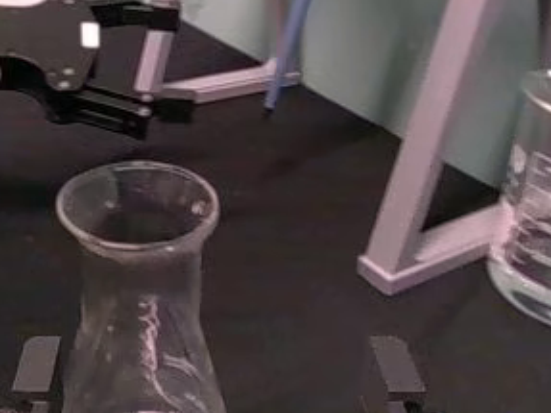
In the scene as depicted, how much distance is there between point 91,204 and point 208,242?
24.6cm

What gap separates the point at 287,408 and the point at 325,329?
0.06m

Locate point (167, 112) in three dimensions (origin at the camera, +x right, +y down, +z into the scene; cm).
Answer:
(-5.5, -4.8, 38.3)

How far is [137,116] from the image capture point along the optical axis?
0.37 metres

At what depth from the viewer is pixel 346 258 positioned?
0.46 m

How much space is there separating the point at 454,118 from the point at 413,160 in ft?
0.10

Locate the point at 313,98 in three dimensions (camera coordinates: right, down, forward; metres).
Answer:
(0.034, -0.097, 0.681)

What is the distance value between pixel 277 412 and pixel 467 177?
0.28 m

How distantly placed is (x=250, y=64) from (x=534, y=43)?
0.32 m

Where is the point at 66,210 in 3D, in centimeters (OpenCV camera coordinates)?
(-5.8, 0.1, 20.5)

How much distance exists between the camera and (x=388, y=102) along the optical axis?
24.68 inches

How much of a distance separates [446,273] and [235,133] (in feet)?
0.70

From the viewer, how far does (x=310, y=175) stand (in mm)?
549

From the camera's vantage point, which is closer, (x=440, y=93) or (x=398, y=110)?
(x=440, y=93)

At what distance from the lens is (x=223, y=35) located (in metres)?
0.81

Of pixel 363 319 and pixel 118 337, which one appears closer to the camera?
pixel 118 337

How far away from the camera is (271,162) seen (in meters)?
0.56

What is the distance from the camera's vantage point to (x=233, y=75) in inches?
26.69

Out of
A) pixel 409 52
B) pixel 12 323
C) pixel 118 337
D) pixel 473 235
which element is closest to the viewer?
pixel 118 337

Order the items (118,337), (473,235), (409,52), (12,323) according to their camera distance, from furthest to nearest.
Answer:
(409,52)
(473,235)
(12,323)
(118,337)

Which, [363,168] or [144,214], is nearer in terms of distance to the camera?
[144,214]

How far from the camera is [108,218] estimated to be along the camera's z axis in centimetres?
22.4

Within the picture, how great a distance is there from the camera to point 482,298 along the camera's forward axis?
44.2 centimetres
